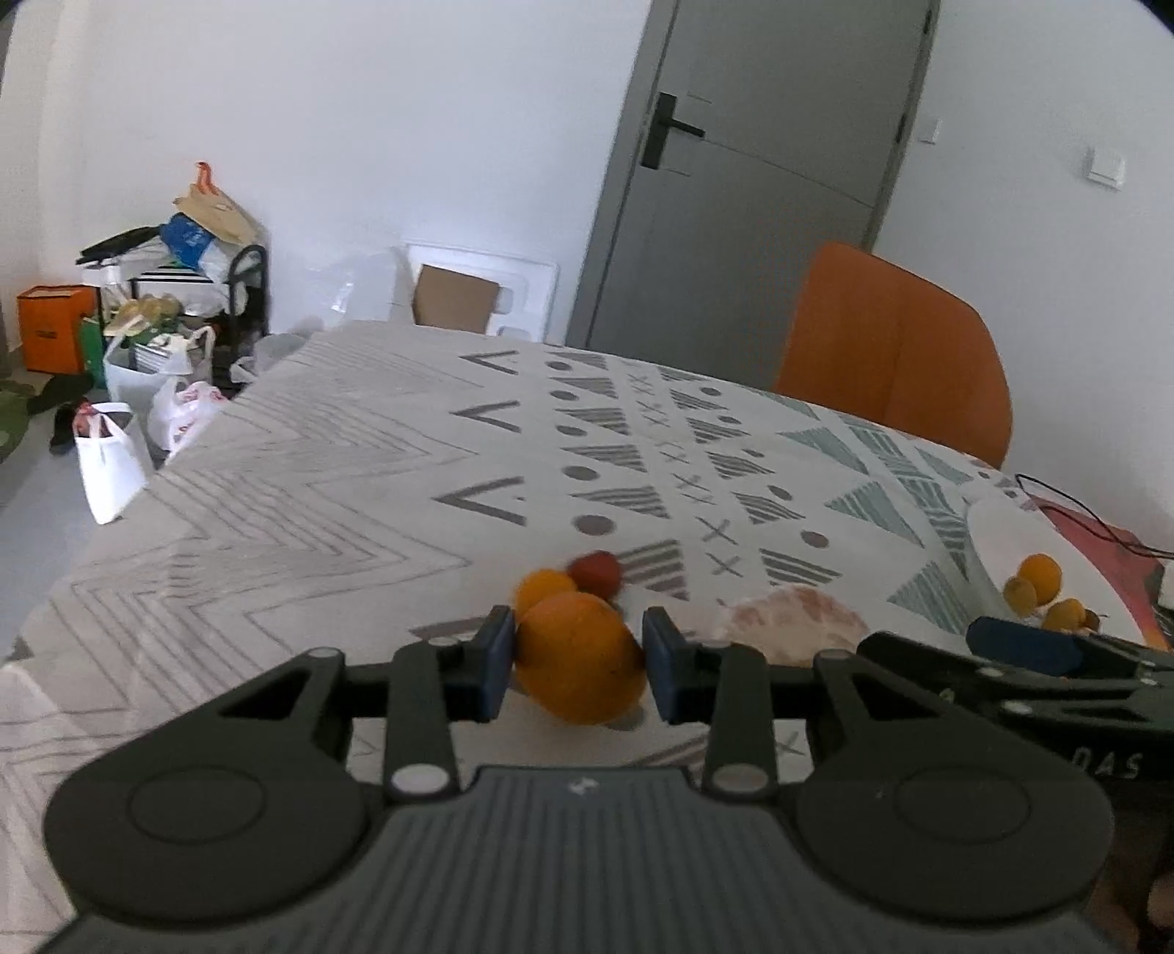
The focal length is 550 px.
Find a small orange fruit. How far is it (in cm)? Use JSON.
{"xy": [577, 657], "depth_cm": 13.1}
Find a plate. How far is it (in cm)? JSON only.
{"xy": [1004, 534], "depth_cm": 31.3}
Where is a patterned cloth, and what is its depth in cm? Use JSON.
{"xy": [376, 494], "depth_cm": 24.3}
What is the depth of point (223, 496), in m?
0.214
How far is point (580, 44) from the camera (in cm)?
113.4
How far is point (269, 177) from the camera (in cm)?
127.2
